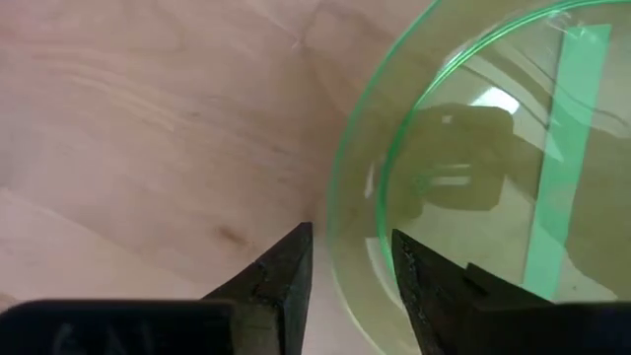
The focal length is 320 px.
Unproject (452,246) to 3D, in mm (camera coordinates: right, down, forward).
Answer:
(49, 24, 117)

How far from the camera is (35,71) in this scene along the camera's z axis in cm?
9.7

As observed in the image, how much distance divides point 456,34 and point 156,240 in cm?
12.2

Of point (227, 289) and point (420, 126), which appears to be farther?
point (420, 126)

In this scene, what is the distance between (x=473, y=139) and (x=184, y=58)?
0.093m

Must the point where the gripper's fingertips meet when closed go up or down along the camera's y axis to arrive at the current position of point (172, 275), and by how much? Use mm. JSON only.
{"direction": "down", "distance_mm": 19}

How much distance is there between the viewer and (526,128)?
10.1 centimetres

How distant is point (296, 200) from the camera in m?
0.111

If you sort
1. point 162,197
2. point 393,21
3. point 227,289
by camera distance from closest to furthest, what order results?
1. point 227,289
2. point 393,21
3. point 162,197

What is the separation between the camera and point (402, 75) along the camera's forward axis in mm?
96

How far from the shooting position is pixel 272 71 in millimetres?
96

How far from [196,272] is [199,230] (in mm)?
19

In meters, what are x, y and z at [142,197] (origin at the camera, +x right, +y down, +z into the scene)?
(-0.062, 0.006, 0.112)

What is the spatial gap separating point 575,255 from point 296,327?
0.109 m

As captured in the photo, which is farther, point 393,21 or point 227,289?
point 393,21

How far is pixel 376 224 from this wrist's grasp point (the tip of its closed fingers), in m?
0.012

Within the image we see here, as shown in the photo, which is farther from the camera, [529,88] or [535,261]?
[535,261]

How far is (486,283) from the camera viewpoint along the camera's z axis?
65 mm

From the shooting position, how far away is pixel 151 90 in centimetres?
9.9

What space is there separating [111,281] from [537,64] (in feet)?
0.549

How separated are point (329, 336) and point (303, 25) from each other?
0.118 meters

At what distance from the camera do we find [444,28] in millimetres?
91

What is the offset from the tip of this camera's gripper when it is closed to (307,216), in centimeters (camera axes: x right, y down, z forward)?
(-1.4, -0.6, 0.4)

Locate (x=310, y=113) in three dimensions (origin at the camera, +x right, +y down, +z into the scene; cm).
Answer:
(-0.2, -2.1, 10.1)

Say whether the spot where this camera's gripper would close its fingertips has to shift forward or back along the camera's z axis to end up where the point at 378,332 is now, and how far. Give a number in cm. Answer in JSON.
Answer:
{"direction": "forward", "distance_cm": 2.3}

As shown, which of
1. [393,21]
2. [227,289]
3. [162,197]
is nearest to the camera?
[227,289]

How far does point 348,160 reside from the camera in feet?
0.347
